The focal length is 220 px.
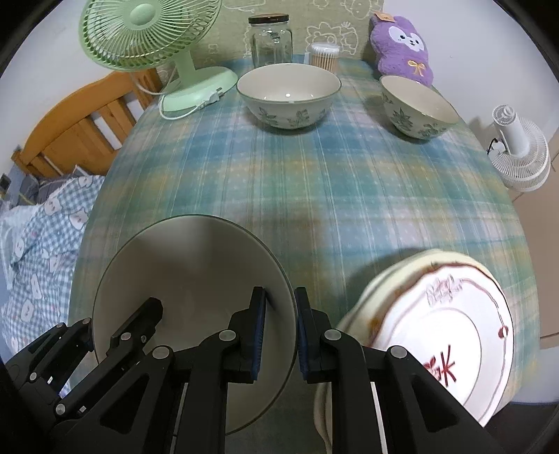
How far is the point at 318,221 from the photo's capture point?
0.204 m

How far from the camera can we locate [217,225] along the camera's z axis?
0.395ft

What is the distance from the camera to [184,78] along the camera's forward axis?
0.996 feet

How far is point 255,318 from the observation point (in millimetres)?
88

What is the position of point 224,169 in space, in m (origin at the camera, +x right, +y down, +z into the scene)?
(-0.063, -0.082, 0.239)

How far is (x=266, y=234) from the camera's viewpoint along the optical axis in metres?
0.201

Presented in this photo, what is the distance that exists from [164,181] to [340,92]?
0.325 metres

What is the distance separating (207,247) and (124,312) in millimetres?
76

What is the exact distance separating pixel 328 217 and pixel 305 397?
16.7 centimetres

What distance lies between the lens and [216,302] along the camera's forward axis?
0.144 metres

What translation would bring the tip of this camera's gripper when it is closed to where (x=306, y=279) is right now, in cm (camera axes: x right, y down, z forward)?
(2.3, -0.2, 5.3)

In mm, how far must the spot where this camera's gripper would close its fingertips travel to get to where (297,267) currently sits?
60

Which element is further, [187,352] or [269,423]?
[269,423]

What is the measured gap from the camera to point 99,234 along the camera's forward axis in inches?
8.46

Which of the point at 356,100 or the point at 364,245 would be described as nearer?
the point at 364,245

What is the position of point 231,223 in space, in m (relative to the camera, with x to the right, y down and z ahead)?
(-0.026, -0.009, 0.117)

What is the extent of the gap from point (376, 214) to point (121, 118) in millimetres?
709

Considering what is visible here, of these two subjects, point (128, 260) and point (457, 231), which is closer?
point (128, 260)

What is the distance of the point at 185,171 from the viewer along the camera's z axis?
0.243 m

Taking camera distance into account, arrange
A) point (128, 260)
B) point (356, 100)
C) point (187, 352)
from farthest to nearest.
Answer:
point (356, 100)
point (128, 260)
point (187, 352)

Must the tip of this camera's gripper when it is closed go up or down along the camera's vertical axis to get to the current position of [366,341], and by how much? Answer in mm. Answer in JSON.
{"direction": "down", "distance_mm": 27}

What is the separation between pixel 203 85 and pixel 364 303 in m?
0.424

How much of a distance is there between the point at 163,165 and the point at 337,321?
28.1cm

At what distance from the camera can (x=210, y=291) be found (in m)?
0.144

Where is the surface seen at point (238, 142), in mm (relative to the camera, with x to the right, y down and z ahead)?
(-51, -126, 257)

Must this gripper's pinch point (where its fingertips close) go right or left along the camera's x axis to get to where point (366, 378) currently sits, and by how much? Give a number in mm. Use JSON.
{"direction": "right", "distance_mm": 26}

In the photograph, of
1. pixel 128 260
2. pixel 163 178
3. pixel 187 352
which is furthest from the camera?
pixel 163 178
